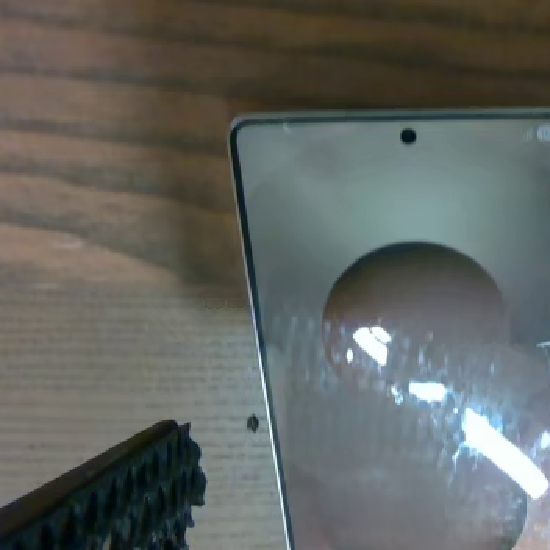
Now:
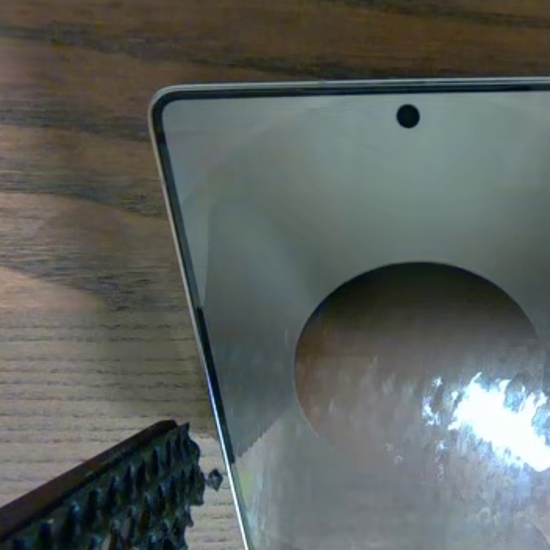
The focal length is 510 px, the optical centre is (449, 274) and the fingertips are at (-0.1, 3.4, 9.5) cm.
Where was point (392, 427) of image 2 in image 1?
[395, 375]
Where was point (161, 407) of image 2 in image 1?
[217, 359]
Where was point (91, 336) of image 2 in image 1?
[169, 304]
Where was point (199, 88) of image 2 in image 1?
[263, 116]
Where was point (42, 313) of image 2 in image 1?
[133, 285]
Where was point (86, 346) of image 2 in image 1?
[165, 311]
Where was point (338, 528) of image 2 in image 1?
[352, 462]
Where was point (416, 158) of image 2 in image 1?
[414, 168]
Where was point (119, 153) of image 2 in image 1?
[199, 163]
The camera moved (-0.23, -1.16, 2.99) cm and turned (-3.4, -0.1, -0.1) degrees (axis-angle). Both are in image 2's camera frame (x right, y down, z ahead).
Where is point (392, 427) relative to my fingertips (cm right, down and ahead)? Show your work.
Match in image 1: (395, 375)
Lens distortion: small
Without the rotation = (395, 375) rotated by (3.4, 0.1, 0.1) degrees = (396, 344)
Disparity in y = 344 − 427 = -83 px
Pixels from centre = 344 − 274 = 70 px
Depth = (focal length × move down − pixels from centre × move ahead) ÷ disparity = (510 × (-1.16) − 70 × 2.99) ÷ (-83) = (-591.6 − 209.3) ÷ (-83) = -800.9 ÷ (-83) = 9.6 cm
Right of the camera = (x − centre x) × depth ÷ focal length = (392 − 449) × 9.6 ÷ 510 = -1.1 cm
Down from the camera = (y − centre y) × depth ÷ focal length = (427 − 274) × 9.6 ÷ 510 = 2.9 cm
From the fingertips = (right, down, depth) − fingertips = (-1.1, 2.9, 9.6) − (-0.1, 3.4, 9.5) = (-1.0, -0.5, 0.1) cm
Between the fingers? yes
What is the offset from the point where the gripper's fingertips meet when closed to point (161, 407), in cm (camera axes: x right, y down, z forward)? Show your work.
Match in image 1: (217, 359)
Lens distortion: small
Without the rotation = (217, 359) rotated by (3.4, 0.1, 0.1) degrees = (220, 328)
Disparity in y = 328 − 407 = -79 px
Pixels from centre = 328 − 274 = 54 px
Depth = (focal length × move down − pixels from centre × move ahead) ÷ disparity = (510 × (-1.16) − 54 × 2.99) ÷ (-79) = (-591.6 − 161.46) ÷ (-79) = -753.06 ÷ (-79) = 9.5 cm
Right of the camera = (x − centre x) × depth ÷ focal length = (161 − 449) × 9.5 ÷ 510 = -5.4 cm
Down from the camera = (y − centre y) × depth ÷ focal length = (407 − 274) × 9.5 ÷ 510 = 2.5 cm
From the fingertips = (right, down, depth) − fingertips = (-5.4, 2.5, 9.5) − (-0.1, 3.4, 9.5) = (-5.3, -0.9, 0.0) cm
Between the fingers? no
